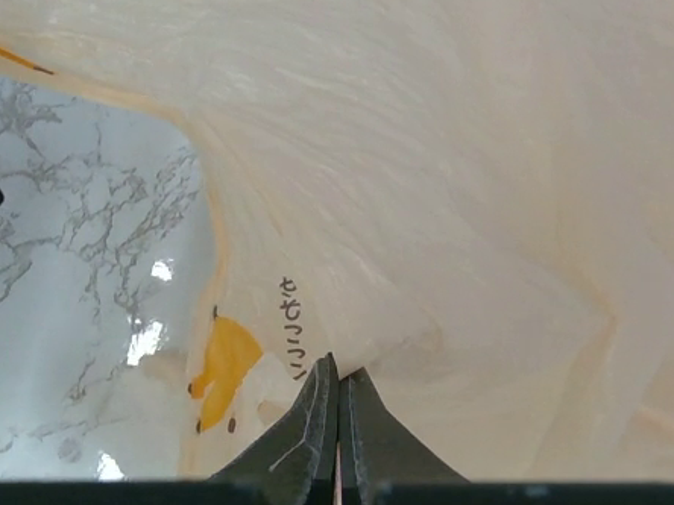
(1) Can you tell how far the point at <37, 334> is from the camera, in cm?
Solution: Roughly 31.3 centimeters
(2) Depth estimate for the point at <132, 131>, please. I need it in cm.
Solution: Roughly 32.0 centimeters
(3) Determine the distance from the point at <11, 166> to the point at <148, 428>. I need it in cm.
Solution: Roughly 15.7 centimeters
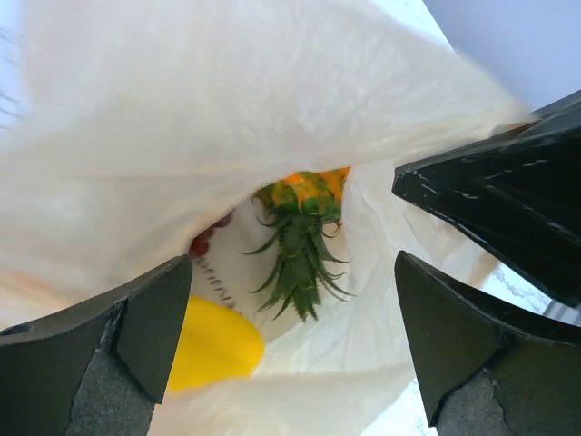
(4) Can you tell how far the point at <456, 365> is from the camera, in cm?
Solution: Roughly 8.9 centimeters
(5) Depth estimate for the point at <36, 58>, please. I need it in cm.
Solution: Roughly 29.4 centimeters
(6) Determine the distance from the point at <307, 420> to the point at <36, 58>. I need it in cm.
Solution: Roughly 39.2 centimeters
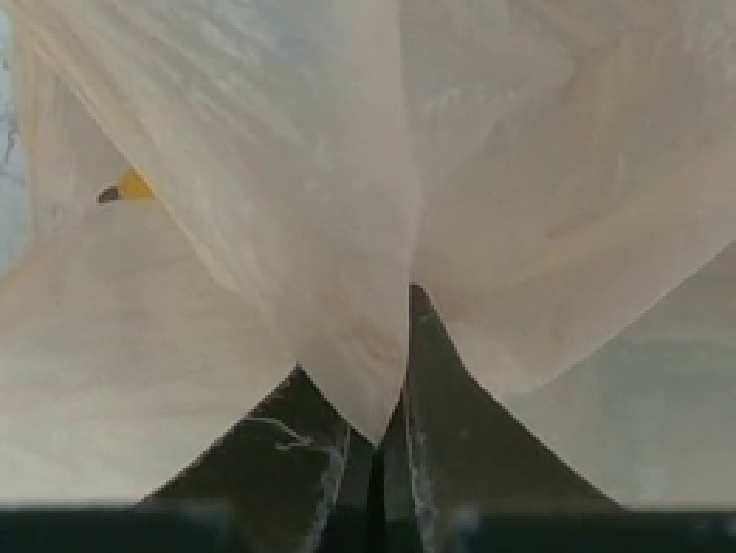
(7) Can you tell how far the point at <678, 179> is from the camera, in cm?
Solution: Roughly 24.5 centimeters
(8) Depth estimate for the point at <492, 15>, please. I need it in cm.
Solution: Roughly 24.1 centimeters
(9) Determine the distance from the point at <697, 306> to the point at <458, 40>. I need it in cm.
Solution: Roughly 9.9 centimeters
